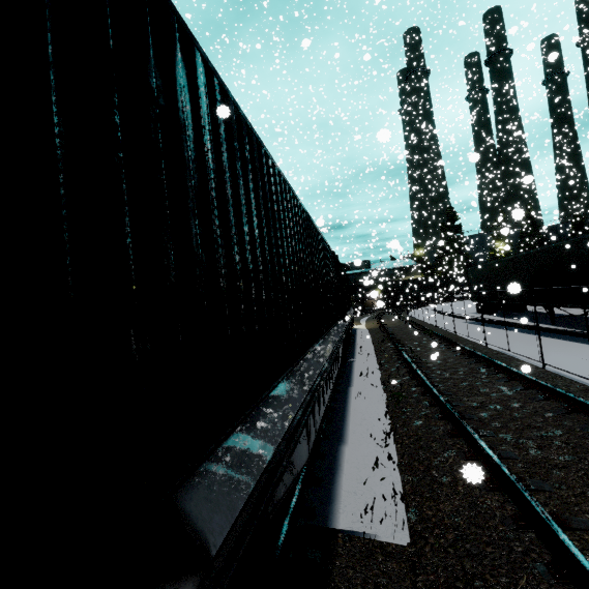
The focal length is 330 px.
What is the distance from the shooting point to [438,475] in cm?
425

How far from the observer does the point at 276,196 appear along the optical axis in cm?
393

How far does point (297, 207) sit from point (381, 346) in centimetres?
1143

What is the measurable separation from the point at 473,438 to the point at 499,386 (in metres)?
3.45

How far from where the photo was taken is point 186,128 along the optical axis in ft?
5.98

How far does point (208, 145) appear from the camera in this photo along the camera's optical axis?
6.86ft

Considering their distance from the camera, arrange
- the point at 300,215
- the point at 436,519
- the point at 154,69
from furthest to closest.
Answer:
the point at 300,215, the point at 436,519, the point at 154,69

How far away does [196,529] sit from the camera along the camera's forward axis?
4.08ft

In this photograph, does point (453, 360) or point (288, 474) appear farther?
point (453, 360)

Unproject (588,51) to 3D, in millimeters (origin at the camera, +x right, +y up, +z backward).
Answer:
(13333, 11042, -14636)

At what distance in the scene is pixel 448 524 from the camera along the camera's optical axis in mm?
3390

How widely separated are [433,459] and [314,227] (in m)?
4.82

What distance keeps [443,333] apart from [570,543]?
603 inches

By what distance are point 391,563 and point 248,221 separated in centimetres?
334

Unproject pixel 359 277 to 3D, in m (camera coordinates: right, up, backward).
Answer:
(13.88, 3.61, -69.87)

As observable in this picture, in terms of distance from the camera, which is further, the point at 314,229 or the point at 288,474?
the point at 314,229

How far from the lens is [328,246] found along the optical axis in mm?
10244

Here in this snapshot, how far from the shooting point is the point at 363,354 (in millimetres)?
13600

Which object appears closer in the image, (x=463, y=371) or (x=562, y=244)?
(x=463, y=371)

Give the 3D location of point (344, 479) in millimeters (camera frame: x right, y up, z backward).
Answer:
(647, -2388, -4310)

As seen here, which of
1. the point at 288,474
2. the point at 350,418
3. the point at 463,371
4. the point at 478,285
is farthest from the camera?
the point at 478,285

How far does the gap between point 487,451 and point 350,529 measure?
6.79 ft

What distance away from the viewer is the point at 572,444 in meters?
4.54
